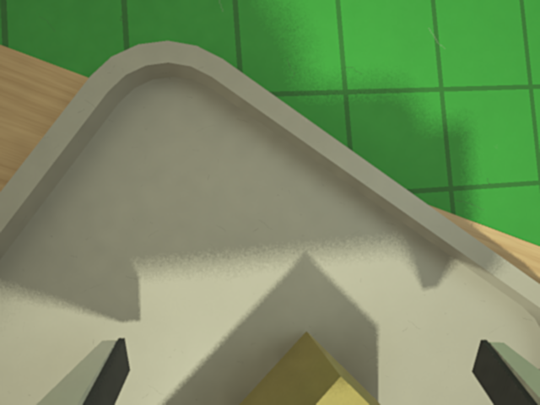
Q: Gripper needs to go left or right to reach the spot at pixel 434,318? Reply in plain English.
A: Pretty sure it's right.
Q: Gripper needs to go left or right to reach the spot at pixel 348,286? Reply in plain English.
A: Pretty sure it's right.
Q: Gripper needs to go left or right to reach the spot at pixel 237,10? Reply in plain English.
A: Pretty sure it's left.
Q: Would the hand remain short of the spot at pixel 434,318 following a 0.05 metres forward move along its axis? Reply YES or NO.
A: NO.
